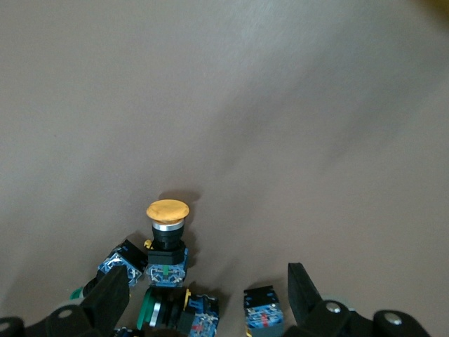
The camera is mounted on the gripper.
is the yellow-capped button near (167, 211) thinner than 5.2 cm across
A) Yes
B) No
A) Yes
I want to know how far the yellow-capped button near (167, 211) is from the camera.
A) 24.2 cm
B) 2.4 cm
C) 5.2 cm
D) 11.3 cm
A) 24.2 cm
